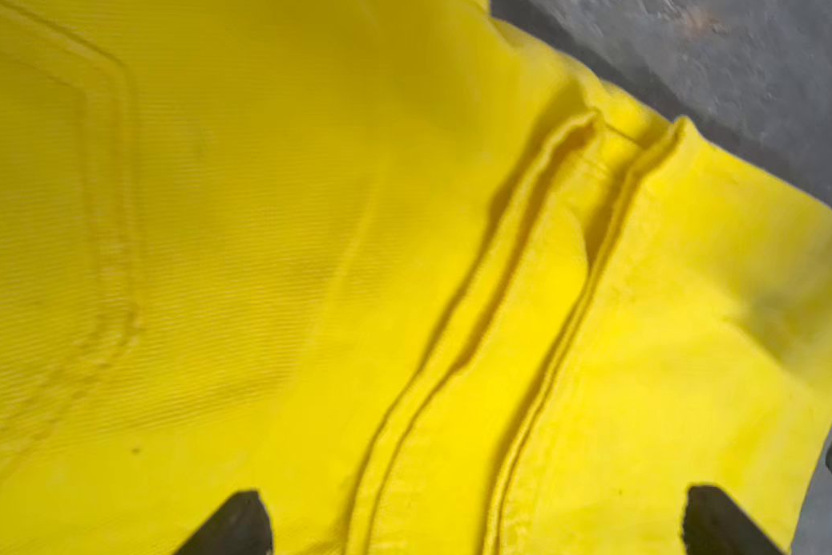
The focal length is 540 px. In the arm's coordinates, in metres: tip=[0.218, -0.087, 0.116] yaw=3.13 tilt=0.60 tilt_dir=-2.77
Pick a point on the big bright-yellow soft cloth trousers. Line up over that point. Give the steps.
Big bright-yellow soft cloth trousers: pixel (154, 211)
Spot straight below the gripper: (311, 330)
Offset right in the image ≈ -0.037 m
Offset up in the image ≈ 0.041 m
Image right, in the arm's axes = (cos(yaw), sin(yaw)) = (cos(3.13), sin(3.13)) = (-1.000, 0.012)
Image up, in the arm's axes = (-sin(yaw), cos(yaw)) = (-0.012, -1.000)
Move = offset right × image right + offset up × image up = -0.037 × (-1.000, 0.012) + 0.041 × (-0.012, -1.000) = (0.037, -0.041) m
Goal = tip + move = (0.218, -0.087) + (0.037, -0.041) = (0.255, -0.128) m
Length of the move = √(0.037² + (-0.041)²) = 0.055 m
Already lined up (within 0.02 m)? 0.055 ≥ 0.02, so no
